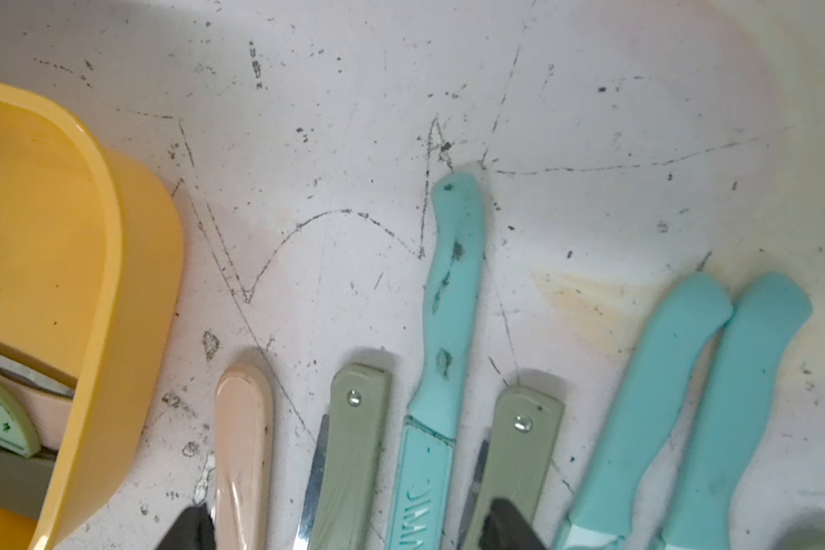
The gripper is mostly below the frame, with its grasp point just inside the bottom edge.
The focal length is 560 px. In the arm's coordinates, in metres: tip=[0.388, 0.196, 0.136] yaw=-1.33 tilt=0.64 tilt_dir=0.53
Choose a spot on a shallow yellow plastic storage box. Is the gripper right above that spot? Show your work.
Shallow yellow plastic storage box: pixel (33, 260)
Where the gripper would land: (408, 418)
Gap right in the image ≈ -0.165 m
Gap up in the image ≈ 0.055 m
Image right, in the arm's axes = (cos(yaw), sin(yaw)) = (cos(-1.33), sin(-1.33)) = (0.238, -0.971)
Image up, in the arm's axes = (-sin(yaw), cos(yaw)) = (0.971, 0.238)
Move = gap right × image right + gap up × image up = -0.165 × (0.238, -0.971) + 0.055 × (0.971, 0.238) = (0.014, 0.173) m
Target = tip + move = (0.388, 0.196) + (0.014, 0.173) = (0.402, 0.369) m
Distance to move = √(0.014² + 0.173²) = 0.174 m
Lined up (within 0.02 m)? 0.174 ≥ 0.02, so no
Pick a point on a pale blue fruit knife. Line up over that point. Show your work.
Pale blue fruit knife: pixel (456, 194)
Where the gripper would land: (408, 418)
Gap right in the image ≈ 0.019 m
Gap up in the image ≈ 0.074 m
Image right, in the arm's axes = (cos(yaw), sin(yaw)) = (cos(-1.33), sin(-1.33)) = (0.238, -0.971)
Image up, in the arm's axes = (-sin(yaw), cos(yaw)) = (0.971, 0.238)
Move = gap right × image right + gap up × image up = 0.019 × (0.238, -0.971) + 0.074 × (0.971, 0.238) = (0.076, -0.001) m
Target = tip + move = (0.388, 0.196) + (0.076, -0.001) = (0.464, 0.195) m
Distance to move = √(0.076² + (-0.001)²) = 0.076 m
Lined up to begin with (within 0.02 m)? 0.076 ≥ 0.02, so no
